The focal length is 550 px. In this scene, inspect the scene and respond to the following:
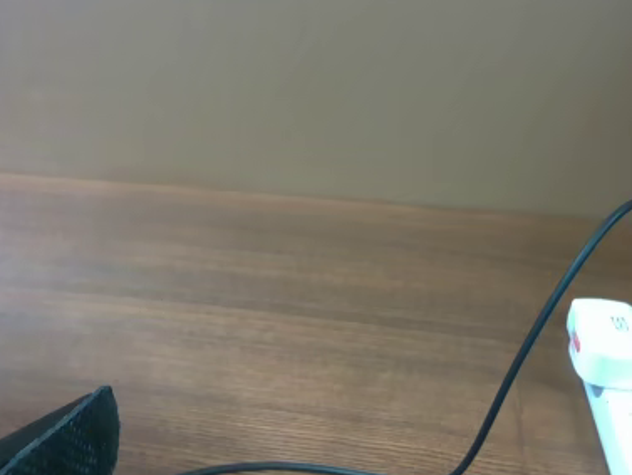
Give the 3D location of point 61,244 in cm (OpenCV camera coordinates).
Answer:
(-24.1, 0.6, 55.1)

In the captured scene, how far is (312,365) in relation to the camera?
0.39 meters

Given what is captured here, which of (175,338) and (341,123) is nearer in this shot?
(175,338)

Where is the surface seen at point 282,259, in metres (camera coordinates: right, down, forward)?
(-0.029, 0.020, 0.517)

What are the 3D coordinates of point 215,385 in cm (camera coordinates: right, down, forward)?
(-6.4, 9.7, 37.0)

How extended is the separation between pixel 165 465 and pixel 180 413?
3.8 cm

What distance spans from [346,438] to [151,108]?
46.0cm

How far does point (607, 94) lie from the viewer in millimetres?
530

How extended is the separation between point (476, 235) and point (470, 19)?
8.65 inches

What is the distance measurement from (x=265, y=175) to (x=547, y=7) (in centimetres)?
35.5

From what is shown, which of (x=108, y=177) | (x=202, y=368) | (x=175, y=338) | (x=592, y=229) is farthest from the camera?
(x=108, y=177)

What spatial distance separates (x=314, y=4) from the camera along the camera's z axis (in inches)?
21.69

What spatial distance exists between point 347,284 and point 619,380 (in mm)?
230

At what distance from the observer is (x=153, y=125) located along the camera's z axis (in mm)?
651

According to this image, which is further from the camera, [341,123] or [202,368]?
[341,123]

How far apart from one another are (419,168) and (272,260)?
210 mm

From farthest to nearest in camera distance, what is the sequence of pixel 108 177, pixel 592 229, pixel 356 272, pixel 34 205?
1. pixel 108 177
2. pixel 34 205
3. pixel 592 229
4. pixel 356 272

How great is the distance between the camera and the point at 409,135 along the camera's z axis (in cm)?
59.3

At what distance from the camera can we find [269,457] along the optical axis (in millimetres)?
316

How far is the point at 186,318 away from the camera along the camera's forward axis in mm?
439

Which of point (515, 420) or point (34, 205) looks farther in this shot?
point (34, 205)

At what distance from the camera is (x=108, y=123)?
0.66 metres

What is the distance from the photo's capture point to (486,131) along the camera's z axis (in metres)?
0.57
